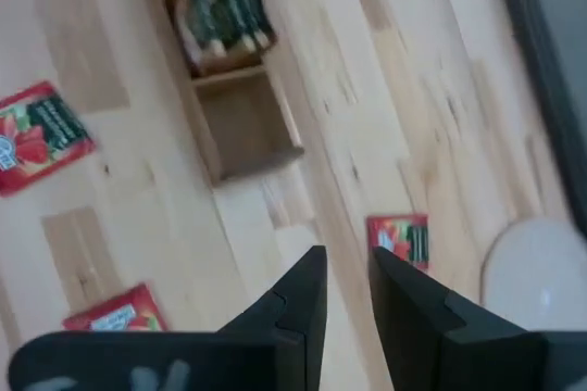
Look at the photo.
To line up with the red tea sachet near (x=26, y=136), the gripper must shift left.
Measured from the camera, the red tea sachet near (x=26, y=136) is 27.3 cm away.
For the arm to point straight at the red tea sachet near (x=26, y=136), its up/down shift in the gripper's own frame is 0.5 cm up.
